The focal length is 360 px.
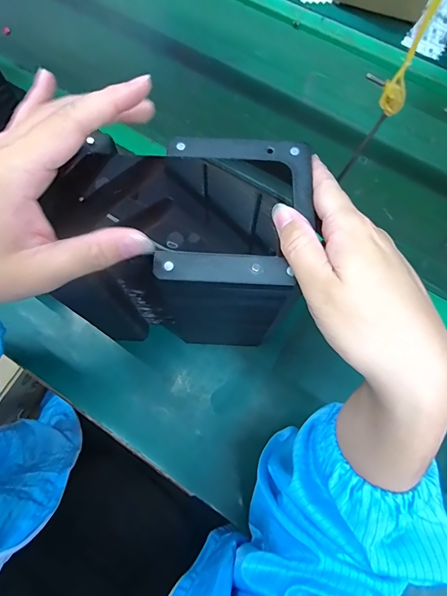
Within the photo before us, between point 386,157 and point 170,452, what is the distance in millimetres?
511

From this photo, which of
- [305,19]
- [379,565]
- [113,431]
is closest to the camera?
[379,565]

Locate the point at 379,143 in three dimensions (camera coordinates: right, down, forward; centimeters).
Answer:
(24.5, -24.5, 55.2)

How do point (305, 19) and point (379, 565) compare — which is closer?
point (379, 565)

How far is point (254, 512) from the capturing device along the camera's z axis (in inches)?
14.13

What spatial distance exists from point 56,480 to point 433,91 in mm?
759

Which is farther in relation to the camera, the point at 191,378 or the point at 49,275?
the point at 191,378

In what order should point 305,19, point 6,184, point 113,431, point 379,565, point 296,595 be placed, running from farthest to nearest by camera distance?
point 305,19, point 113,431, point 296,595, point 379,565, point 6,184

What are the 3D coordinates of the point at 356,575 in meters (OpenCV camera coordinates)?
(0.088, 0.183, 0.261)

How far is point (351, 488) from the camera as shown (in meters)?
0.239

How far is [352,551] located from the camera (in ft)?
0.773

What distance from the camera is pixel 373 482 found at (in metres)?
0.234

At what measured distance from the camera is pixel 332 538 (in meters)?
0.242

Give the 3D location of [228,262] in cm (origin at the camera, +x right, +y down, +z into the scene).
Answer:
(0.3, -2.3, 22.8)

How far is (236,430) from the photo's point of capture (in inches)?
16.25

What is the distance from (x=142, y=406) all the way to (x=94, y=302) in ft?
0.515

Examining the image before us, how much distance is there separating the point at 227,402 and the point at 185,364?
0.064m

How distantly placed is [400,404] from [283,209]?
0.128 metres

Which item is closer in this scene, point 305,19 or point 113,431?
point 113,431

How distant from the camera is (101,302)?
0.321 m

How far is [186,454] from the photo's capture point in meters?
0.408

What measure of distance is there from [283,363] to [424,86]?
529mm

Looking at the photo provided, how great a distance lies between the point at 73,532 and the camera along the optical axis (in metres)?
0.324
